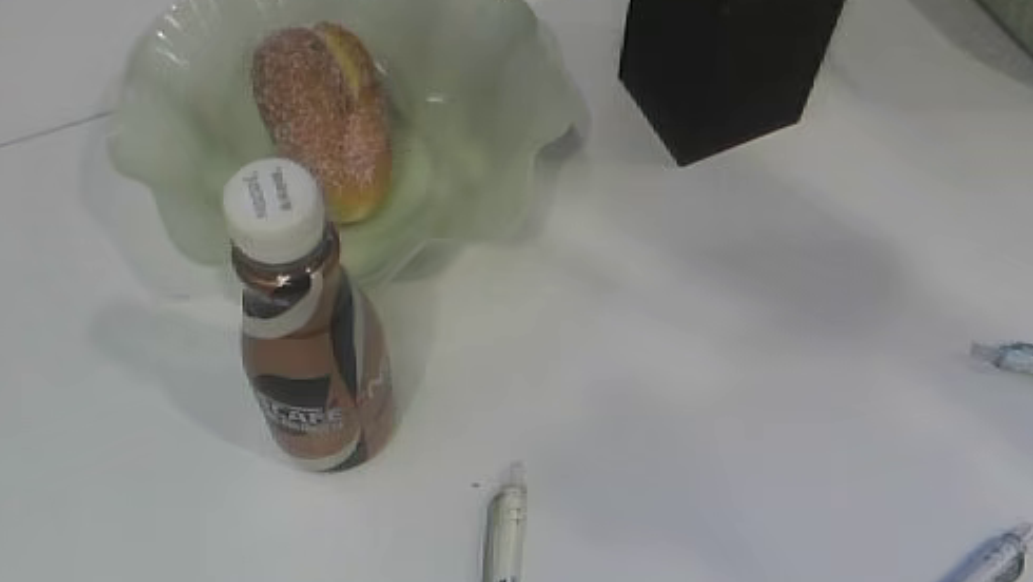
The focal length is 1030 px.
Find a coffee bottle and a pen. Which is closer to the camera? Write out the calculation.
Coffee bottle: at (315, 353), depth ≈ 38.3 cm
Pen: at (502, 547), depth ≈ 44.0 cm
Compare the depths: 38.3 < 44.0
Answer: coffee bottle
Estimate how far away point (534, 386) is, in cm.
48.3
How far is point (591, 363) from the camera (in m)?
0.49
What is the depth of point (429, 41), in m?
0.55
